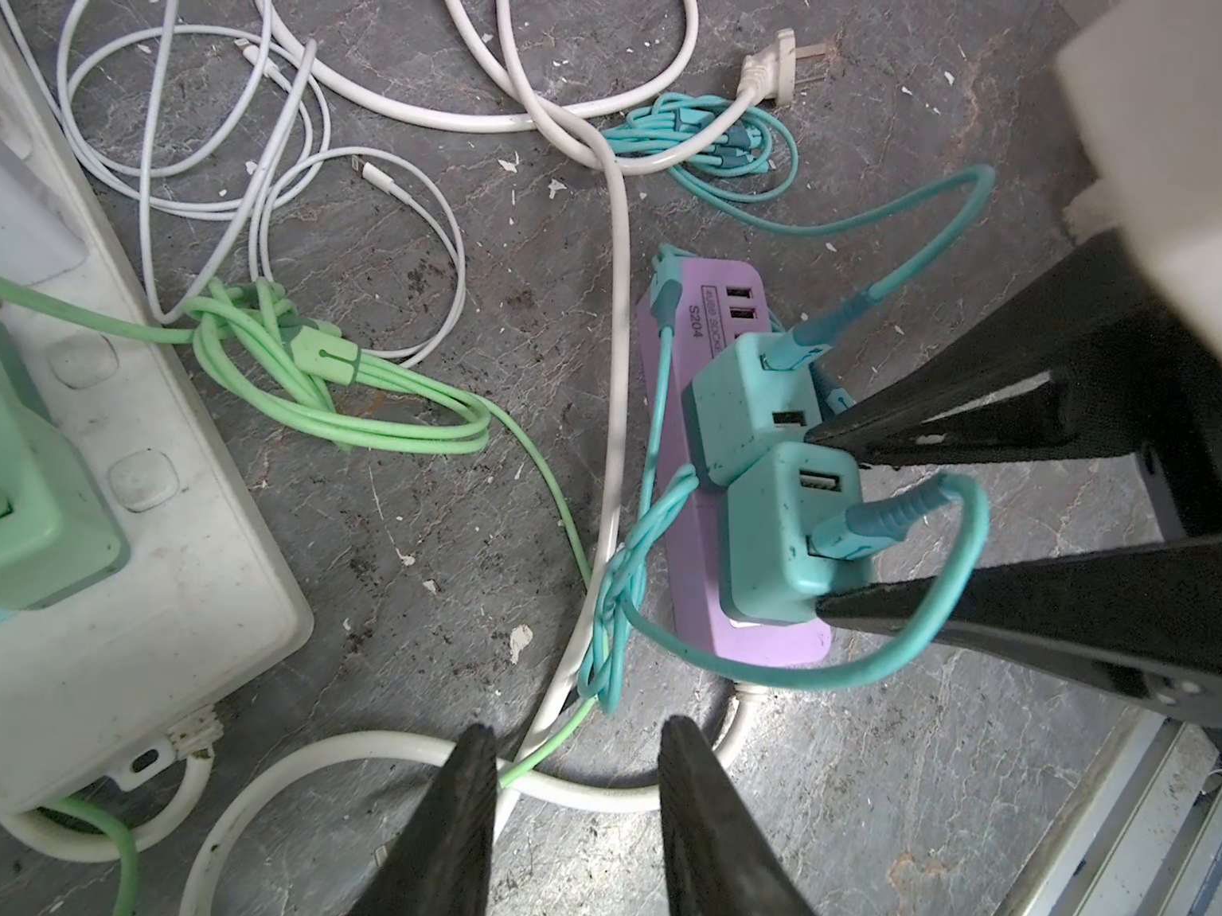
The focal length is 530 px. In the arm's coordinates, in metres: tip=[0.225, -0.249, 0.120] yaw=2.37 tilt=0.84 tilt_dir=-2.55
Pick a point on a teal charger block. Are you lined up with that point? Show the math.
Teal charger block: at (801, 485)
Where the gripper would land if lowered vertically: (508, 712)
Gap right in the picture: about 0.068 m
Gap up in the picture: about 0.058 m
Picture right, in the arm's axes = (cos(yaw), sin(yaw)) = (cos(2.37), sin(2.37)) = (-0.717, 0.697)
Picture up, in the arm's axes = (-sin(yaw), cos(yaw)) = (-0.697, -0.717)
Move = gap right * picture right + gap up * picture up = 0.068 * (-0.717, 0.697) + 0.058 * (-0.697, -0.717) = (-0.089, 0.006) m
Goal = tip + move = (0.225, -0.249) + (-0.089, 0.006) = (0.136, -0.243) m
Distance to move = sqrt((-0.089)^2 + 0.006^2) = 0.089 m
Lined up (within 0.02 m)? 0.089 >= 0.02, so no
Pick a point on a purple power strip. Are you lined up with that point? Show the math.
Purple power strip: at (716, 316)
Where the gripper would land if lowered vertically: (508, 712)
Gap right in the picture: about 0.075 m
Gap up in the picture: about 0.140 m
Picture right, in the arm's axes = (cos(yaw), sin(yaw)) = (cos(2.37), sin(2.37)) = (-0.717, 0.697)
Picture up, in the arm's axes = (-sin(yaw), cos(yaw)) = (-0.697, -0.717)
Move = gap right * picture right + gap up * picture up = 0.075 * (-0.717, 0.697) + 0.140 * (-0.697, -0.717) = (-0.151, -0.048) m
Goal = tip + move = (0.225, -0.249) + (-0.151, -0.048) = (0.074, -0.297) m
Distance to move = sqrt((-0.151)^2 + (-0.048)^2) = 0.158 m
Lined up (within 0.02 m)? 0.158 >= 0.02, so no
